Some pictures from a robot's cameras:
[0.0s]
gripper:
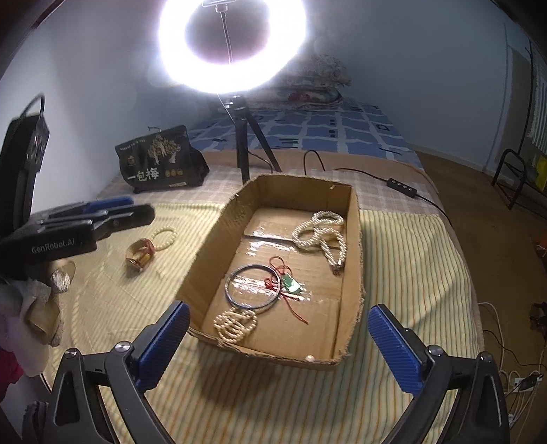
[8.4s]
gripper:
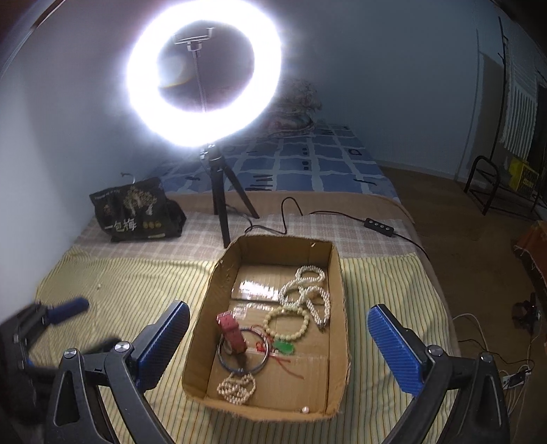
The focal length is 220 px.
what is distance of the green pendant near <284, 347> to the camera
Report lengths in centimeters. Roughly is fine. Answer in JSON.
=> {"value_cm": 25}
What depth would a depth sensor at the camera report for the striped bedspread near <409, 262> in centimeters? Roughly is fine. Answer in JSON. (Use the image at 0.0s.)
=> {"value_cm": 26}
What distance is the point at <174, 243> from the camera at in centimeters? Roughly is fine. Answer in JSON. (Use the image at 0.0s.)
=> {"value_cm": 34}
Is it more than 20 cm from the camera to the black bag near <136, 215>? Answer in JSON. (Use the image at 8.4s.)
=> {"value": true}
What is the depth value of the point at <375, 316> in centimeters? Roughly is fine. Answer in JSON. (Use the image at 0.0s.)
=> {"value_cm": 10}
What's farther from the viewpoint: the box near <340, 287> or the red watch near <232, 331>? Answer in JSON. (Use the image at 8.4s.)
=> {"value": "box"}
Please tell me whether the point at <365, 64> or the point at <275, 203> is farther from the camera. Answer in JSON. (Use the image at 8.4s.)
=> {"value": "point at <365, 64>"}
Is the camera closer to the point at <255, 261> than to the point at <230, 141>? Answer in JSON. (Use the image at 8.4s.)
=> {"value": true}
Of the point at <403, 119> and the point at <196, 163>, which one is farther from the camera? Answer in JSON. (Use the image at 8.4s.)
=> {"value": "point at <403, 119>"}
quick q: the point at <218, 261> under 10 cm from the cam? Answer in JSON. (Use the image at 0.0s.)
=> {"value": false}
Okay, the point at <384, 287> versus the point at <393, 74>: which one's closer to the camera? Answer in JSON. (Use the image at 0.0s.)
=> {"value": "point at <384, 287>"}
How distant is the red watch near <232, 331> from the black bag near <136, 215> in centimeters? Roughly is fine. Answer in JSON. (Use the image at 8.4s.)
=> {"value_cm": 37}
